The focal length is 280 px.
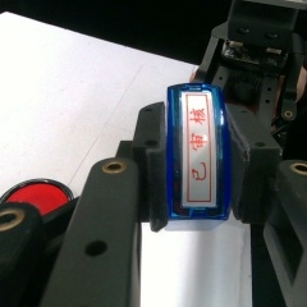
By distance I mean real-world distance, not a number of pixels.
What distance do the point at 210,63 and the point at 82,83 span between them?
11.09 inches

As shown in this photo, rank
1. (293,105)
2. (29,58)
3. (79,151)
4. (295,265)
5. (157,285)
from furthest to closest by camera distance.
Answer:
(29,58)
(79,151)
(157,285)
(293,105)
(295,265)

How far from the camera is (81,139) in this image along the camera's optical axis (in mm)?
348

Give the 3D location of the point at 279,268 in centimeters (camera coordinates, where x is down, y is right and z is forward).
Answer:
(3.2, 3.5, 7.4)

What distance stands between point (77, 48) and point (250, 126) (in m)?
0.490

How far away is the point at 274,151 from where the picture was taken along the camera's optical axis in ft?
0.268

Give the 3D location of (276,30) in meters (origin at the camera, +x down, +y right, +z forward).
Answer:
(-0.081, 0.081, 0.174)

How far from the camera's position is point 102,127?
1.219 ft

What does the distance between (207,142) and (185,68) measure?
462 millimetres

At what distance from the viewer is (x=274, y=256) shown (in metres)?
0.079

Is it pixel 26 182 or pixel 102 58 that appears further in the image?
pixel 102 58

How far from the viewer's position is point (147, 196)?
0.090 meters

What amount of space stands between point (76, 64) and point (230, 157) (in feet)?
1.425

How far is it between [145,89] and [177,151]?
37.2 centimetres

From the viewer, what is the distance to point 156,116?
10.5 centimetres

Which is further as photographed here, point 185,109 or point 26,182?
point 26,182

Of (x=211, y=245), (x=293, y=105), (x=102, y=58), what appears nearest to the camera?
(x=293, y=105)

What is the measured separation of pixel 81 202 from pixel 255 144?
54 millimetres

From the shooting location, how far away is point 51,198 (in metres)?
0.267

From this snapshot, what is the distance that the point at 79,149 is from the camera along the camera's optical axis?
336mm

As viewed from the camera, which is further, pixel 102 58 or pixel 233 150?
pixel 102 58

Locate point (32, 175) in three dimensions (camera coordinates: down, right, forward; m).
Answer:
(0.023, -0.126, 0.298)

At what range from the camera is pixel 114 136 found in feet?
1.191
